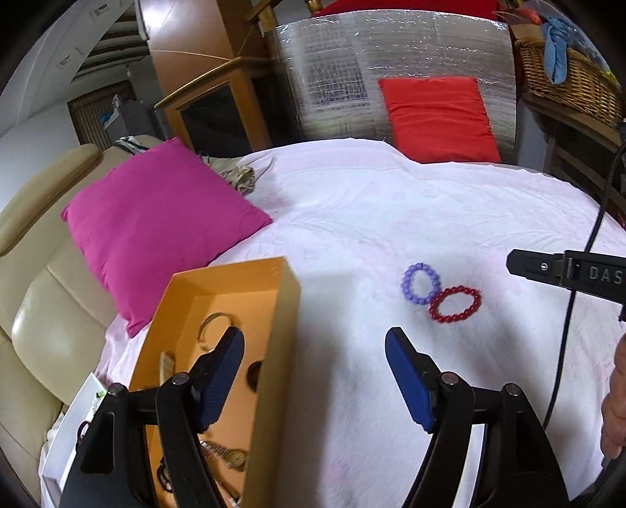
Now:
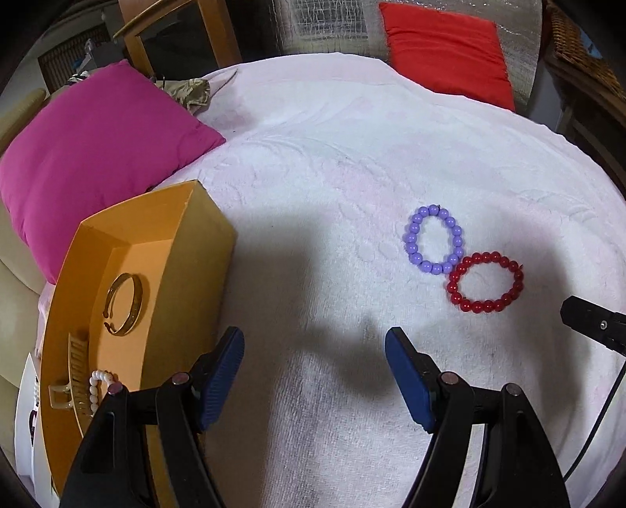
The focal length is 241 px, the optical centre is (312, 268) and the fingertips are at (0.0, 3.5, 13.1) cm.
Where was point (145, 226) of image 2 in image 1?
[236, 282]
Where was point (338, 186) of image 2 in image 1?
[360, 257]
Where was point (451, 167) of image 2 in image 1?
[434, 234]
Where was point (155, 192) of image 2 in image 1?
[249, 261]
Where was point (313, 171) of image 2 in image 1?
[344, 248]
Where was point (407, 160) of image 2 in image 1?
[405, 233]
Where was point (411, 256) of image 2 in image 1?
[406, 295]
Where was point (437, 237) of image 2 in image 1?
[422, 282]
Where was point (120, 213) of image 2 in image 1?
[215, 271]
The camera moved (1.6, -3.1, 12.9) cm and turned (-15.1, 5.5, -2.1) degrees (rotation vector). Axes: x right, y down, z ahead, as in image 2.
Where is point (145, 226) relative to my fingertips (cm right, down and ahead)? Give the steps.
In image 1: (236, 282)
Lens distortion: too large to triangulate
Depth: about 18.3 cm
Right of the camera: about -15.6 cm
Down from the camera: about -3.9 cm
Offset = (right, down, depth) - fingertips = (-15.6, -3.9, 18.3) - (0.0, 3.5, 13.1) = (-15.6, -7.4, 5.2) cm
Would closing now pinch that exact spot? no
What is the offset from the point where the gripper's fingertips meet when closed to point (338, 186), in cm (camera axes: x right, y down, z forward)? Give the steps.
In image 1: (360, 257)
Lens distortion: small
Without the rotation = (360, 257) rotated by (15.1, -5.5, 2.1) degrees = (339, 193)
Shift in y = 193 - 186 = 7 px, too small to triangulate
Depth: about 21.5 cm
Right of the camera: about 2.4 cm
Down from the camera: about -7.7 cm
Offset = (right, down, depth) - fingertips = (2.4, -7.7, 21.5) - (0.0, 3.5, 13.1) = (2.4, -11.2, 8.4) cm
Would closing now pinch that exact spot? no
